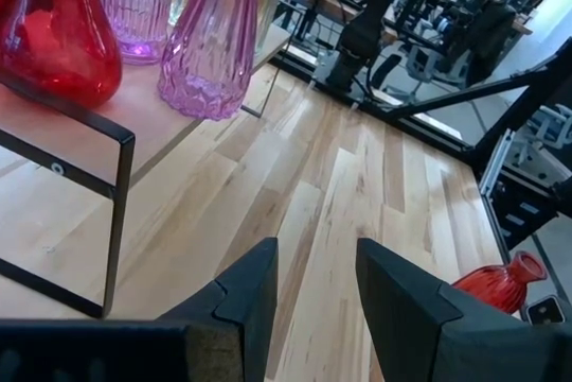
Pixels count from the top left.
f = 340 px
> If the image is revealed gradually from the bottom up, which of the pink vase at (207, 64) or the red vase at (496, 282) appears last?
the pink vase
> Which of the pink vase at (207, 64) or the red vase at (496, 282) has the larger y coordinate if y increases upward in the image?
the pink vase
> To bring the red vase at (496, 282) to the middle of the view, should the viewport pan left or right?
right
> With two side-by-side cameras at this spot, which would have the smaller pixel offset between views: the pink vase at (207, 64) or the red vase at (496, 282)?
the red vase
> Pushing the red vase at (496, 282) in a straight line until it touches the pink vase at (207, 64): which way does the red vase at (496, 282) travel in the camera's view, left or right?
left
